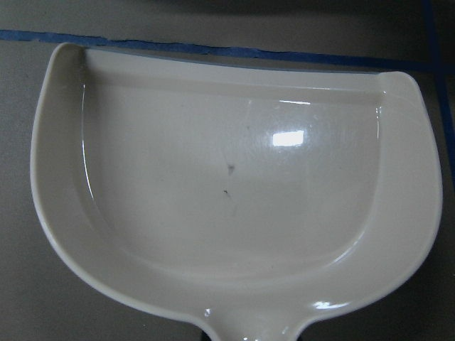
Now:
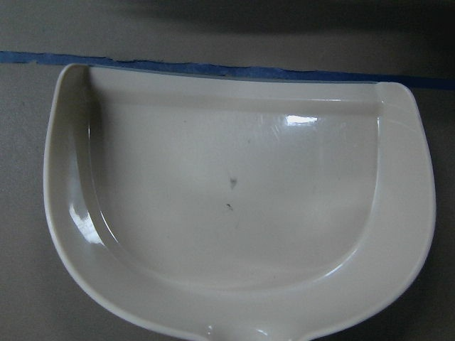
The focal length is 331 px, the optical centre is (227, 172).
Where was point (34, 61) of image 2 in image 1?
[37, 39]
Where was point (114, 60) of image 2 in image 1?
[108, 40]
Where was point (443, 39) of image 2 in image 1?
[408, 24]
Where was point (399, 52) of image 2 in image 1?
[367, 36]
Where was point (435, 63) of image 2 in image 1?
[400, 46]
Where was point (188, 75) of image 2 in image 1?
[174, 53]
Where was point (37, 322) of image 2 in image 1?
[38, 263]
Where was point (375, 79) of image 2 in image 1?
[343, 59]
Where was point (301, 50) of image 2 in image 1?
[277, 33]
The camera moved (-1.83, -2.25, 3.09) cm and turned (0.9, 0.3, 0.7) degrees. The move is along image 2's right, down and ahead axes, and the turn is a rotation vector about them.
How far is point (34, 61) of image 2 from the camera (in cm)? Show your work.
Same point in image 1: (37, 39)
Lens distortion: small
Corrected for the turn = (37, 39) rotated by (-0.9, -0.3, -0.7) degrees = (34, 47)
Parallax in y = 47 - 61 = -14 px
Pixels from centre = 47 - 172 = -125 px
Depth = (focal length * move down - pixels from centre * move ahead) / parallax = (331 * (-2.25) - (-125) * 3.09) / (-14) = (-744.75 - (-386.25)) / (-14) = -358.5 / (-14) = 25.6 cm
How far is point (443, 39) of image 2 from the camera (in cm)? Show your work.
Same point in image 1: (408, 24)
Lens distortion: small
Corrected for the turn = (408, 24) rotated by (-0.9, -0.3, -0.7) degrees = (403, 28)
Parallax in x = 403 - 443 = -40 px
Pixels from centre = 403 - 227 = 176 px
Depth = (focal length * move right - pixels from centre * move ahead) / parallax = (331 * (-1.83) - 176 * 3.09) / (-40) = (-605.73 - 543.84) / (-40) = -1149.57 / (-40) = 28.7 cm
